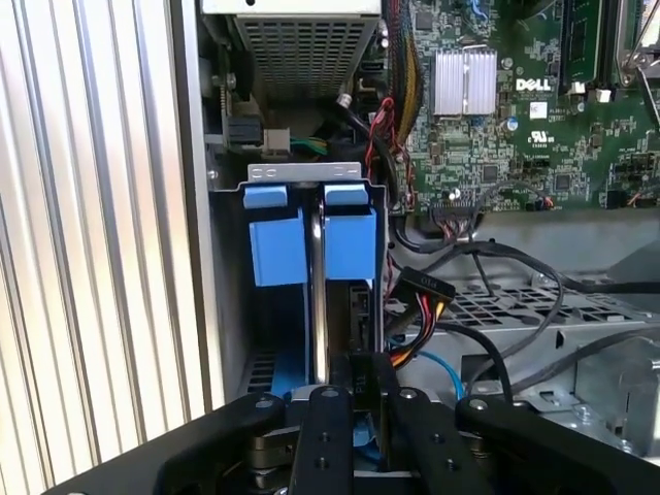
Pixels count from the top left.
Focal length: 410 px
How much distance separates the camera from the point at (x=564, y=432)? -> 0.092 m.
How much distance separates the camera from the disk @ (x=323, y=299)? -> 0.174 m.
How much distance separates the camera from the point at (x=190, y=112)? -> 0.139 m.
How much distance separates the camera from the point at (x=109, y=120)? -> 0.298 m.
How much distance separates the camera from the point at (x=336, y=328)? -> 0.176 m.
How much distance separates the camera from the point at (x=594, y=337)? -> 0.242 m.
What's the depth of the point at (x=337, y=420) in this frame? -> 0.098 m.
How far into the scene is the point at (x=493, y=421), counting from the camera? -> 0.098 m.
